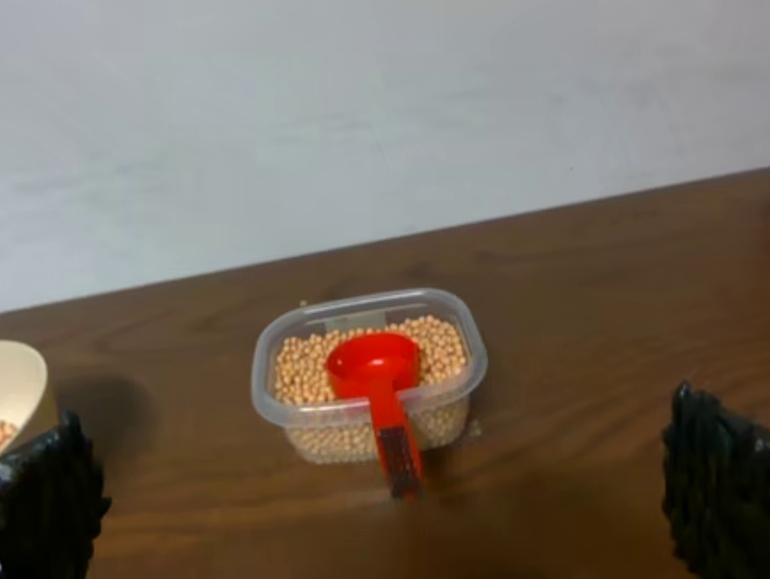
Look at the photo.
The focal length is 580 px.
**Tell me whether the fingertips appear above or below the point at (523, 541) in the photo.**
Above

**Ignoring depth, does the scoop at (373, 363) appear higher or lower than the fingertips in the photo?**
Higher

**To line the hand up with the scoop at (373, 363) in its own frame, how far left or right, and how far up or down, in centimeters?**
Right 0.4 centimeters, then down 17.0 centimeters

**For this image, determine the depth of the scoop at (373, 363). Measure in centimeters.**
41.3 centimeters

